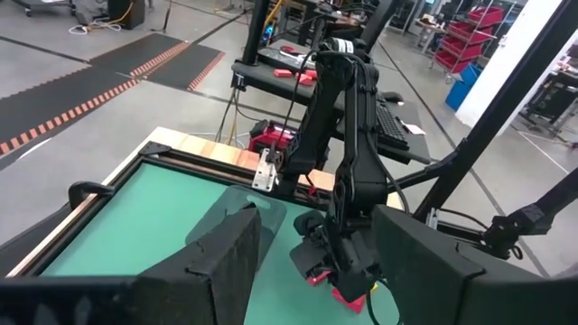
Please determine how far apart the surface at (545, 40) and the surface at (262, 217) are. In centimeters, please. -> Estimated: 62 centimeters.
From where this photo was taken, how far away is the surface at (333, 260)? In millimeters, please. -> Depth: 459 millimeters.
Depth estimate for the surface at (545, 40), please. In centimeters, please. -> Estimated at 49 centimeters.
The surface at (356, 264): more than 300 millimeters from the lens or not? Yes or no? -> Yes.
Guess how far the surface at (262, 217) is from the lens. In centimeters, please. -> Around 65 centimeters.
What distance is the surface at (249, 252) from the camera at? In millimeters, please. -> I'd say 90 millimeters.
